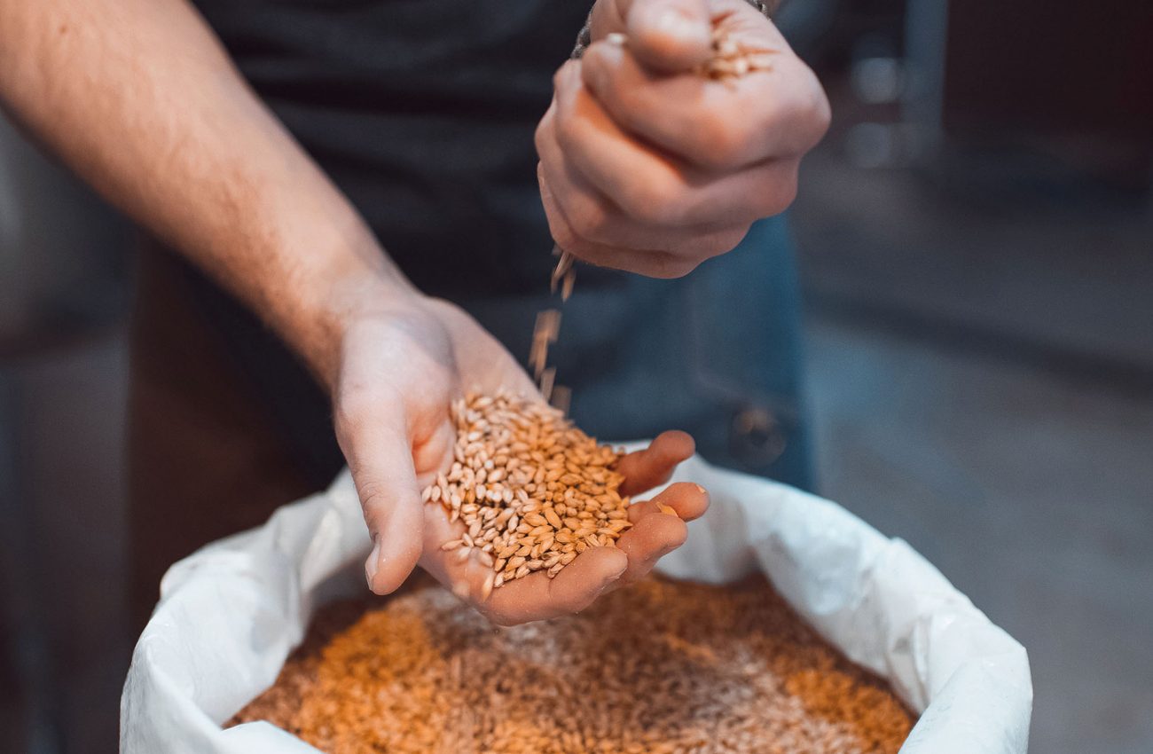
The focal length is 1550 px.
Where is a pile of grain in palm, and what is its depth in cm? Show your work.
Pixel: (527, 487)
Opposite edges: (453, 420), (599, 546)
Apparent size = √((599 − 453)² + (546 − 420)²) = 193 px
Real size ≈ 8.3 cm
Depth = focal length × real size ÷ apparent size = 1550 × 8.3 ÷ 193 = 66.7 cm
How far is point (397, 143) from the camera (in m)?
0.780
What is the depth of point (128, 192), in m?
0.740
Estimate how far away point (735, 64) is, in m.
0.540
